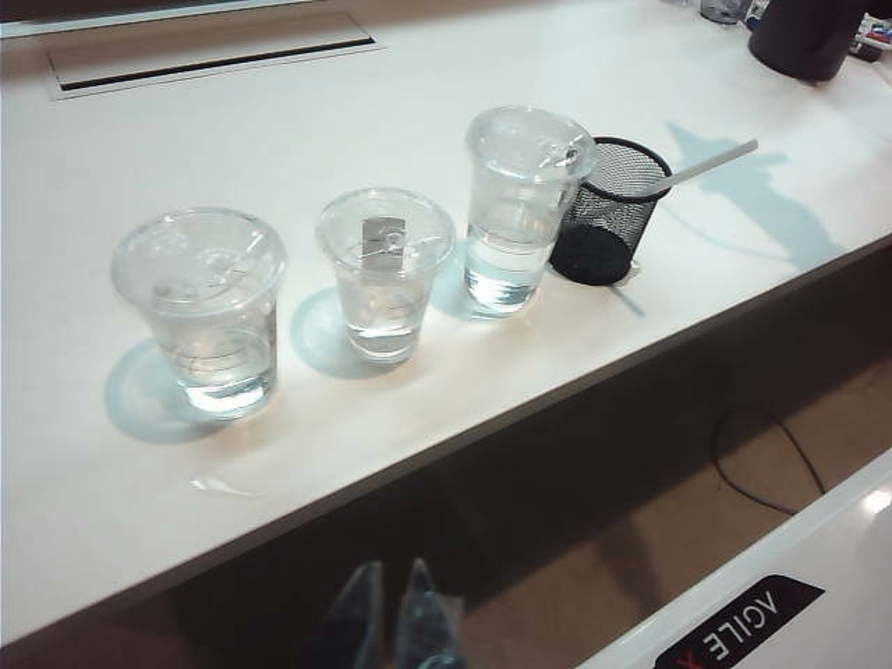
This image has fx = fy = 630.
The gap from the gripper tips to the small cup at x=385, y=237 is around thirty-seven centimetres.
